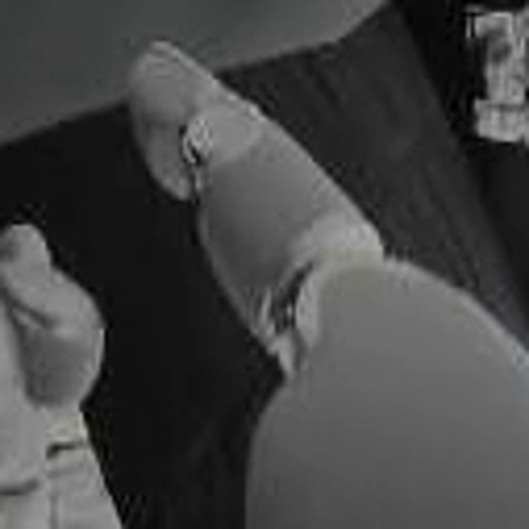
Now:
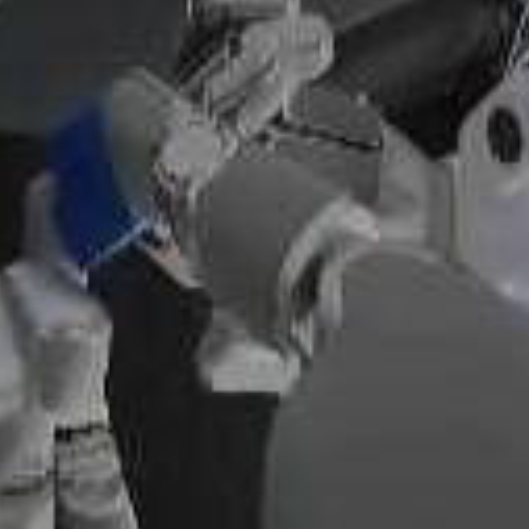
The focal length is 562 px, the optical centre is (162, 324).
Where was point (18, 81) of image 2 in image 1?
[303, 13]
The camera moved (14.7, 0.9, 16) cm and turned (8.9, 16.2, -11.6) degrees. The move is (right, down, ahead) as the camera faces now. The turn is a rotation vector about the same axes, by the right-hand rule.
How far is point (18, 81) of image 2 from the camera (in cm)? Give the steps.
Same point in image 1: (303, 13)
Lens distortion: too large to triangulate
Depth ~ 44.6 cm
